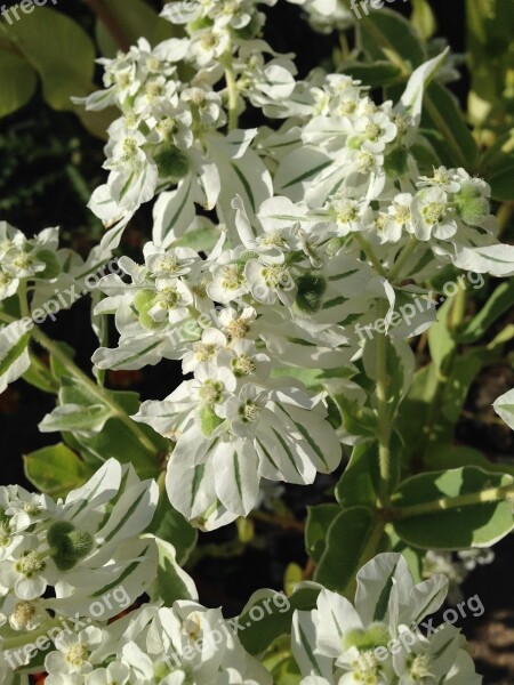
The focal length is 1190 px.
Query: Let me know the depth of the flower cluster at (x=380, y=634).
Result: 0.280m
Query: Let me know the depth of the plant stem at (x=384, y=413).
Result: 0.326m
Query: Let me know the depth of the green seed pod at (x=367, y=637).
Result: 0.279m
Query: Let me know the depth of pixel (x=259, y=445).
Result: 0.296m
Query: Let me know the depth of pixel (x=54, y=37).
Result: 0.425m
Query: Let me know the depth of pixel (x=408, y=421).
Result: 0.420m
